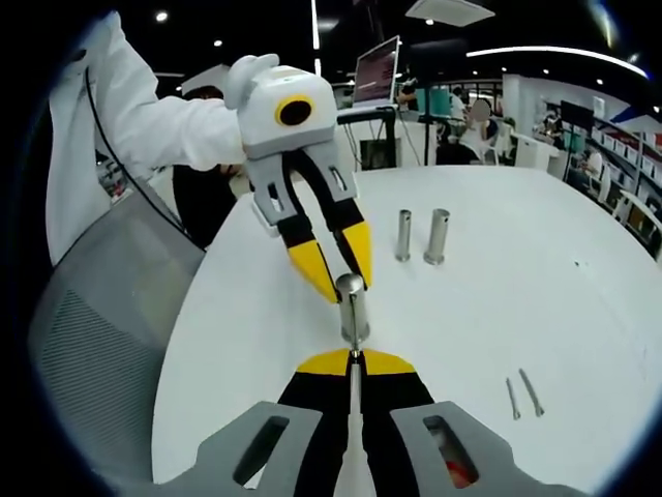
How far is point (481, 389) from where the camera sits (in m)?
0.124

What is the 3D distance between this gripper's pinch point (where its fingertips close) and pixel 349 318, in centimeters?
3.6

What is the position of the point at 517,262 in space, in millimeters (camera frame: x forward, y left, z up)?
(229, -234, -12)

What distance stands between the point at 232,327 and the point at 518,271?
1.136 feet

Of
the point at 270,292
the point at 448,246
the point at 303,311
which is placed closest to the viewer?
the point at 303,311

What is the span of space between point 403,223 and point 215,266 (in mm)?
267

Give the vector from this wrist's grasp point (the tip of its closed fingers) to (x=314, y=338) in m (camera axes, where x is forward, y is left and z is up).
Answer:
(0.061, 0.031, -0.014)

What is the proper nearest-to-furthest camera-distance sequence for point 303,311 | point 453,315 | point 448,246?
point 453,315 < point 303,311 < point 448,246

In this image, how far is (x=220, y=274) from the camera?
0.270 meters

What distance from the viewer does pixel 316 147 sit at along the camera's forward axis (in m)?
0.168

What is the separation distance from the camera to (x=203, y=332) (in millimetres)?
192

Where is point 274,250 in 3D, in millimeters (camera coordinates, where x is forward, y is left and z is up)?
(304, 101, 5)

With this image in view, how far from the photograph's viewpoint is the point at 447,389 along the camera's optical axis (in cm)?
13.2

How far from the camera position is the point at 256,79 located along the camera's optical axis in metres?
0.107

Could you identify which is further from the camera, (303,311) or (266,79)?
(303,311)

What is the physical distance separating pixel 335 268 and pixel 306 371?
0.181 meters

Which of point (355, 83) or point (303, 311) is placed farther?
point (355, 83)

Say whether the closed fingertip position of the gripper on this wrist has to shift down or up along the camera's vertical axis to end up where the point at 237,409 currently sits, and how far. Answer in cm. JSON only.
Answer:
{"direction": "down", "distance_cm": 6.6}

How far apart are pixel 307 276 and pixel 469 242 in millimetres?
239

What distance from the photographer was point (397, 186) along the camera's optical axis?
45.4 cm

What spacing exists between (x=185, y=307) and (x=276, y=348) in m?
0.153

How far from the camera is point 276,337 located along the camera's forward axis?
189 millimetres

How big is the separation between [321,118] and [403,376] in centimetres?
16.6

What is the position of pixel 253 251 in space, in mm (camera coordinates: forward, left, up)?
(307, 136, 4)

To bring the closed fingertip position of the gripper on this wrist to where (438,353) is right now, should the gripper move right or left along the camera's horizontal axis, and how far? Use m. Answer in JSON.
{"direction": "right", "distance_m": 0.074}

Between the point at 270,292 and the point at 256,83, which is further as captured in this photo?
the point at 270,292

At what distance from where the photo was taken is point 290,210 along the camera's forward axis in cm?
15.2
